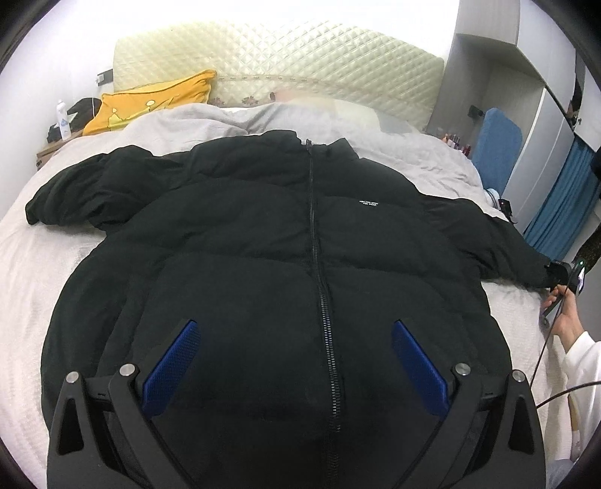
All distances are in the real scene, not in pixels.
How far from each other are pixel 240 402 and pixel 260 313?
0.076 m

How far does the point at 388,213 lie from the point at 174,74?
1.142 meters

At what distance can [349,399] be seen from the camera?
0.140 m

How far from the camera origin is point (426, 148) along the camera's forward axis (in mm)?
667

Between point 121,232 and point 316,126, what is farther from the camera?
point 316,126

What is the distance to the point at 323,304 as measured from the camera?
206 mm

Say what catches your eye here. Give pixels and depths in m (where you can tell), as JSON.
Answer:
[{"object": "black puffer jacket", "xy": [263, 245], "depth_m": 0.257}, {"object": "pale bedspread", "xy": [23, 271]}, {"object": "quilted headboard", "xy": [286, 45]}]

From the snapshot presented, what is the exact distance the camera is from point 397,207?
37.2cm

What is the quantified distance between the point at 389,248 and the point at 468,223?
205mm

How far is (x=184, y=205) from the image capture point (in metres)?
0.276

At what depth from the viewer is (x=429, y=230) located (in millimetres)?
335

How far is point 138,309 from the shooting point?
177 mm

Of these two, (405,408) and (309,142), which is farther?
(309,142)

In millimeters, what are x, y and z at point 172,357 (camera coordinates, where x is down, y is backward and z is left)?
(44, -82, 53)

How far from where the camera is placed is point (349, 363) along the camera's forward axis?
16.1 centimetres

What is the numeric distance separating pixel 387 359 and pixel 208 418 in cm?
14.5

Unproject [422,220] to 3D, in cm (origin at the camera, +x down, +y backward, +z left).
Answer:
(-5.6, -35.5, -21.5)

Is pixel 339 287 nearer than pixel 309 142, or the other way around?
pixel 339 287
